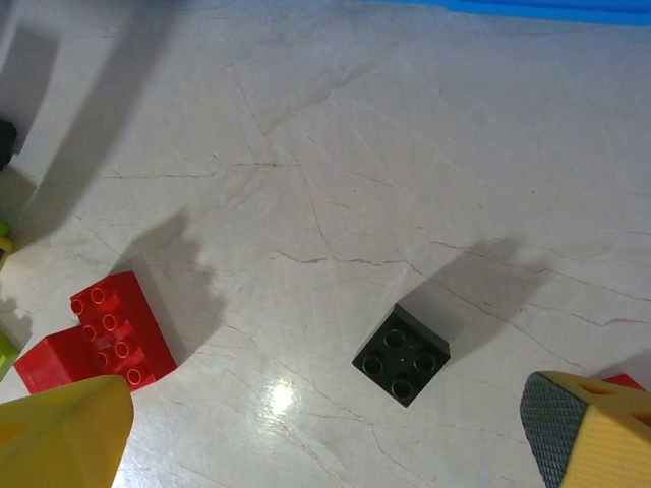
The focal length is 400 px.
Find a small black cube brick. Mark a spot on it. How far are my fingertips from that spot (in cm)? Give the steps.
Where the fingertips would meet: at (327, 396), depth ≈ 9.3 cm
Small black cube brick: at (403, 356), depth ≈ 17.8 cm
Forward = object depth - fingertip depth = 17.8 - 9.3 = 8.5 cm
Right of the fingertips ≈ 3.5 cm
Down from the fingertips ≈ 1.4 cm
Distance = √(forward² + right² + down²) = √(8.5² + 3.5² + 1.4²) = 9.3 cm
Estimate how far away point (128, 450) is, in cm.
24.7
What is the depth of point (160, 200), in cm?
22.7
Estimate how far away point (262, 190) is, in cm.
21.0
